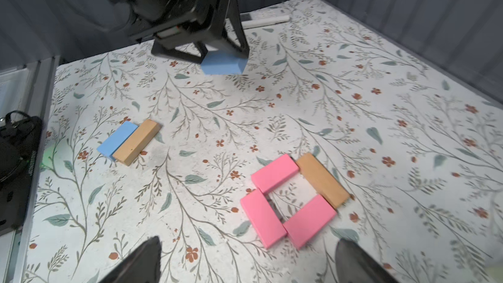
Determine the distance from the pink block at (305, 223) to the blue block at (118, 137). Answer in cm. approx. 30.0 centimeters
